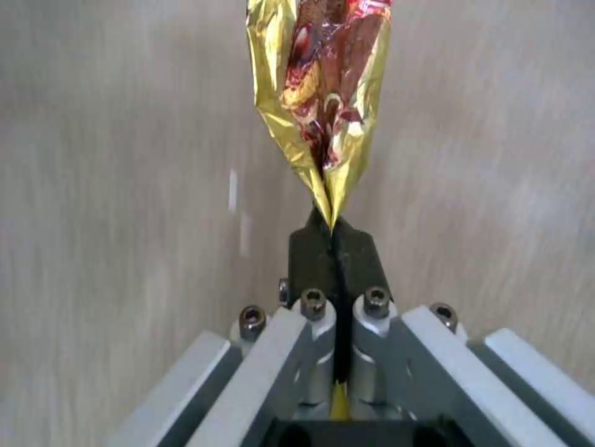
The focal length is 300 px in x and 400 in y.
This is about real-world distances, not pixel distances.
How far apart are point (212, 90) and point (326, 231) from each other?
7.40 inches

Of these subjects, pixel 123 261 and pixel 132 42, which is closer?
pixel 123 261

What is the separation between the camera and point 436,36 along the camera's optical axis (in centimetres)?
32.5

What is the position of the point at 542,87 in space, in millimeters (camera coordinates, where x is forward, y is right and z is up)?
(294, 239, 101)

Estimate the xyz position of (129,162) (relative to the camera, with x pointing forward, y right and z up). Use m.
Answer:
(0.232, -0.130, 0.036)

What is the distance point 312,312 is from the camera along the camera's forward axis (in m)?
0.092

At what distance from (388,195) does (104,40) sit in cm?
27.8

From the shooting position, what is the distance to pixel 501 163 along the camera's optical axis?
254 mm

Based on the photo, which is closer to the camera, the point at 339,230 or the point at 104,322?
the point at 339,230

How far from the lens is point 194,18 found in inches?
11.32

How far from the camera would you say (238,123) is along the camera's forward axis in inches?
10.20

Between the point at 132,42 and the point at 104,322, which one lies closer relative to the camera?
the point at 104,322

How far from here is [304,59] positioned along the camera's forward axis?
0.137 m

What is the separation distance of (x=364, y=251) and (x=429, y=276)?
0.402ft

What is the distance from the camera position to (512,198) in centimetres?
24.2

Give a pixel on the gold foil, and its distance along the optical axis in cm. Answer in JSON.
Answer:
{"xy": [322, 94], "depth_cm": 13.5}

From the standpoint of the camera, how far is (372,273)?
0.108 m

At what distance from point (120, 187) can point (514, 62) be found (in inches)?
14.96
